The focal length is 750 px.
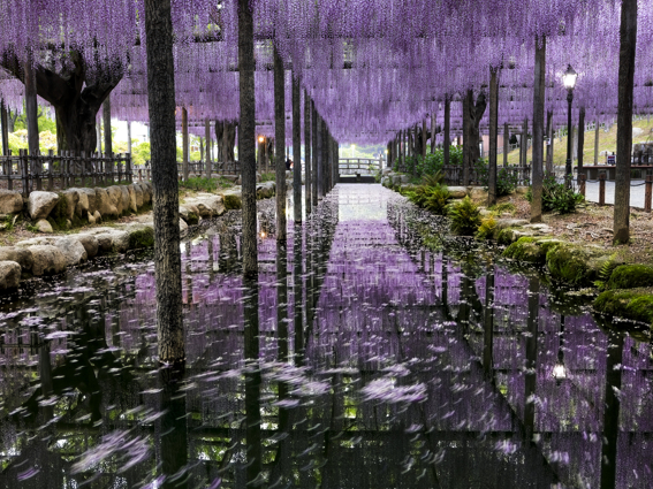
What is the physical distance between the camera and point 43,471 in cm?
327

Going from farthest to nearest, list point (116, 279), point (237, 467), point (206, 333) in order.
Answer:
1. point (116, 279)
2. point (206, 333)
3. point (237, 467)

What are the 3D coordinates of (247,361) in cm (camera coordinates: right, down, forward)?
(-55, 81, 510)

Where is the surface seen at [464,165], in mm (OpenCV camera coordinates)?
(3775, -2160, 20809)

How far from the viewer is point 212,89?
22.5m

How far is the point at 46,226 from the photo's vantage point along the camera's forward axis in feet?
38.2

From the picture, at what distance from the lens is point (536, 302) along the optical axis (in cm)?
722

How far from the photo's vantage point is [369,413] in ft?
13.2

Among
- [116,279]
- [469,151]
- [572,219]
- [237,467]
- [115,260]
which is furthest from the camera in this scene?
[469,151]

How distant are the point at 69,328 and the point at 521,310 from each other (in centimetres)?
395

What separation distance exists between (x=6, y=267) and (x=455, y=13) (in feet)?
23.7

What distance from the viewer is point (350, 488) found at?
313 cm

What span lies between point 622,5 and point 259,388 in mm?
7092

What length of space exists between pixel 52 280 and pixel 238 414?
18.4 feet

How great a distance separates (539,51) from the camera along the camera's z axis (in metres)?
13.2

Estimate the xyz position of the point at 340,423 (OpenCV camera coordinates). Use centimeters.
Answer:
(7, 94, 389)

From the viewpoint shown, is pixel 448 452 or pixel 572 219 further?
pixel 572 219

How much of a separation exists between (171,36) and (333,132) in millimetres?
38869

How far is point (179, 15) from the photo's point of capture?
11258 millimetres

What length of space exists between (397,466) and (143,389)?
5.92 feet

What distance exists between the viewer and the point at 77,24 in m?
12.0

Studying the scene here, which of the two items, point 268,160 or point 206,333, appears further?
point 268,160

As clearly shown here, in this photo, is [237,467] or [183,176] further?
[183,176]
